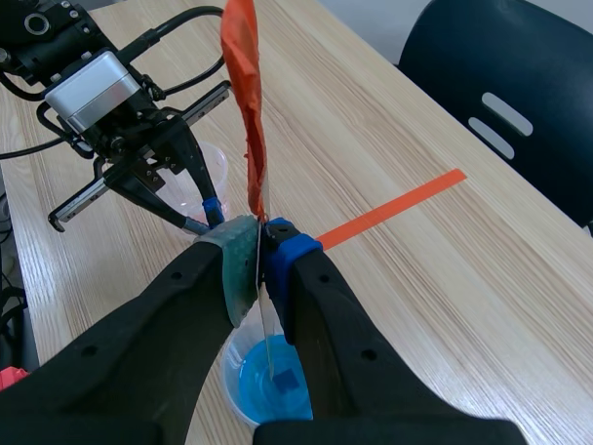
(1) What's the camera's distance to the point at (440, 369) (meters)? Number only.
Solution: 0.373
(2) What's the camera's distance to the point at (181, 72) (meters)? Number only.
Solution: 0.628
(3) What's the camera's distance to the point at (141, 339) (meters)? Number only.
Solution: 0.069
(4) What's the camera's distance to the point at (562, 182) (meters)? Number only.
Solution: 0.588
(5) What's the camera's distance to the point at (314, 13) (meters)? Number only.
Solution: 0.716
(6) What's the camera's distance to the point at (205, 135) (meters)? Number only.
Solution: 0.550
